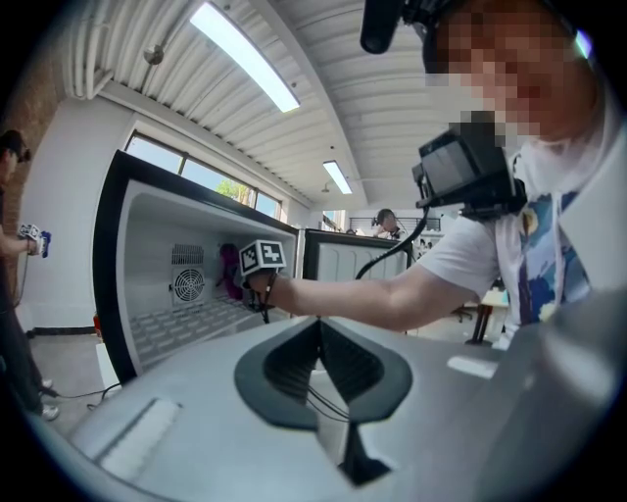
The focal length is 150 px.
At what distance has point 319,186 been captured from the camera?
3499 millimetres

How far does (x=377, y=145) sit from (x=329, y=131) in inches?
28.84

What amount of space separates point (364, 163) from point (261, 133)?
1751mm

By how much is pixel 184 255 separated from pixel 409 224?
4386 mm

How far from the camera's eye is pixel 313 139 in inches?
74.54

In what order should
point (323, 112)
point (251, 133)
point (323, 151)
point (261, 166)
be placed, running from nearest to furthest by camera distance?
point (323, 112) → point (251, 133) → point (323, 151) → point (261, 166)

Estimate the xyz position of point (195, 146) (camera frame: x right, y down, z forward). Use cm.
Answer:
(-176.3, -147.0, 155.0)

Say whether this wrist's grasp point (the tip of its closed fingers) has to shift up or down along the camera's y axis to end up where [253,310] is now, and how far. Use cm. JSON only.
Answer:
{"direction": "down", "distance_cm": 8.8}

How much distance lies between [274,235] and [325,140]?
2.20 m

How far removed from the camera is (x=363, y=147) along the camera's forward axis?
6.317ft

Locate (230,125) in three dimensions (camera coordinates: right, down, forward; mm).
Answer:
(-1176, -1683, 1522)

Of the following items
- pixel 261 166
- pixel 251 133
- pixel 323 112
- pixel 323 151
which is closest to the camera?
pixel 323 112

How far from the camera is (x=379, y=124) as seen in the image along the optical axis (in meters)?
1.43

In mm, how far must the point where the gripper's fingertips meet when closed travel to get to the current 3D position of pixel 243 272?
245

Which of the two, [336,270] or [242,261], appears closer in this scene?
[242,261]

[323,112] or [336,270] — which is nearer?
[336,270]

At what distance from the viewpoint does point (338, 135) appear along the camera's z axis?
1.53 metres

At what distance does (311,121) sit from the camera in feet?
5.03

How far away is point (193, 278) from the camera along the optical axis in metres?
0.30

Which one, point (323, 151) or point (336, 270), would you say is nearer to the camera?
point (336, 270)

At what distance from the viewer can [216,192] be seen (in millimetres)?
154

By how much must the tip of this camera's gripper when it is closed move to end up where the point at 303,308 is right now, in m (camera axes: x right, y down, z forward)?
(-0.032, 0.061, 0.151)

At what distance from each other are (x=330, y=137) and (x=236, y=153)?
62.83 inches

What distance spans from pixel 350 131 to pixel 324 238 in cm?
199.8

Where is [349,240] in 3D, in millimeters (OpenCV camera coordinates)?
(95, -18, 417)

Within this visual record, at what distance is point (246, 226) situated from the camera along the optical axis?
0.25 metres

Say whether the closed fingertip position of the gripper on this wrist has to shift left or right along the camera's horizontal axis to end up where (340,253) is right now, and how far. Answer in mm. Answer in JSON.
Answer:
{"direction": "right", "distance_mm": 61}
